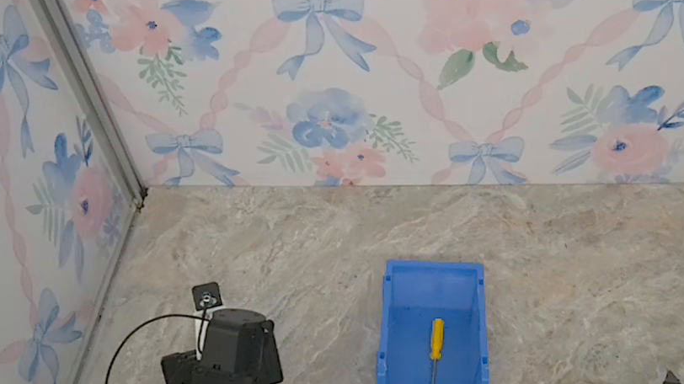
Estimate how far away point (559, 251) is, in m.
1.138
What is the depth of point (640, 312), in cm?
105.4
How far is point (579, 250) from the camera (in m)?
1.138
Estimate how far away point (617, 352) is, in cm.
100.7
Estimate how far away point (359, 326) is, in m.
1.040
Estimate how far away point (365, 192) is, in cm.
122.7
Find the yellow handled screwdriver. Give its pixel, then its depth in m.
(439, 330), 1.010 m
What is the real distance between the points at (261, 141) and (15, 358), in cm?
53.9
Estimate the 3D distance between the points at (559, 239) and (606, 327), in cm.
19.4
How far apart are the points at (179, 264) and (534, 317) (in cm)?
62.4
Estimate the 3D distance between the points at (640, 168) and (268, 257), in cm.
73.3
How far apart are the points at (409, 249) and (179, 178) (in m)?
0.488
